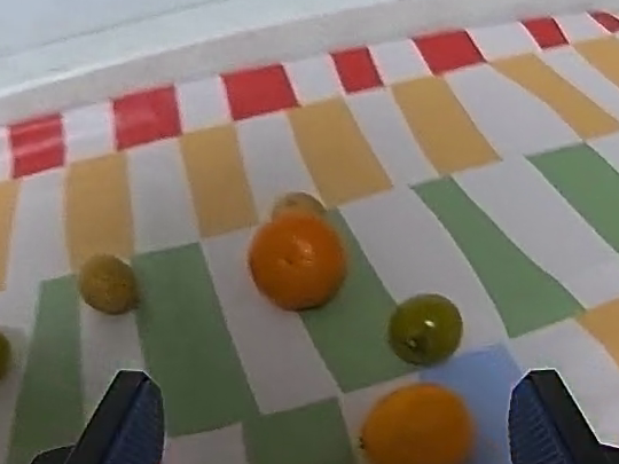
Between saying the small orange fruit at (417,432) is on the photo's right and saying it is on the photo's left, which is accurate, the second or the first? The first.
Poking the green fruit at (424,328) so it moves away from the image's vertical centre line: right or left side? Left.
